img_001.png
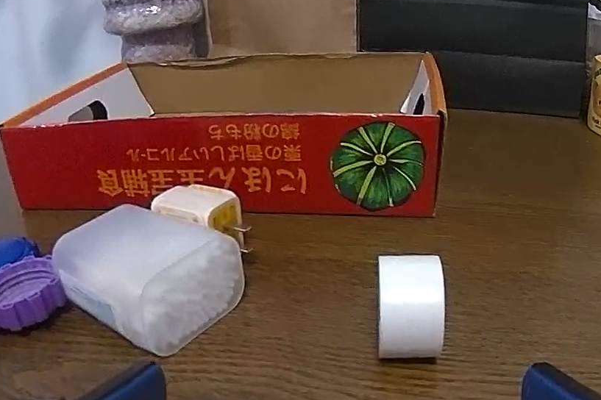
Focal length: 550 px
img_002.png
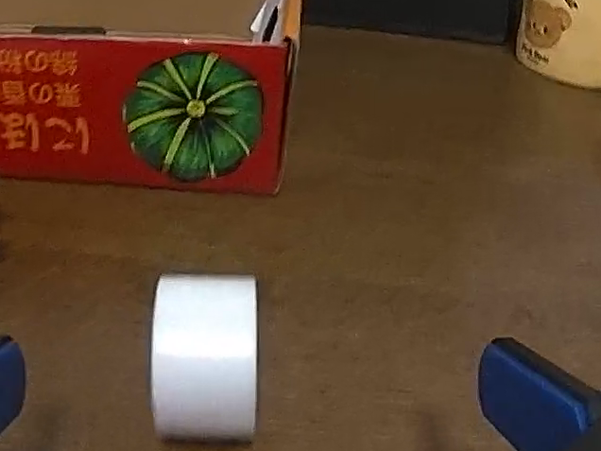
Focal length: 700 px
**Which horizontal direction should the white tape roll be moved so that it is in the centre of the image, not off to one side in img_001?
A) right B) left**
B

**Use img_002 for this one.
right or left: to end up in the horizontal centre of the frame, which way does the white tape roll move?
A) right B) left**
A

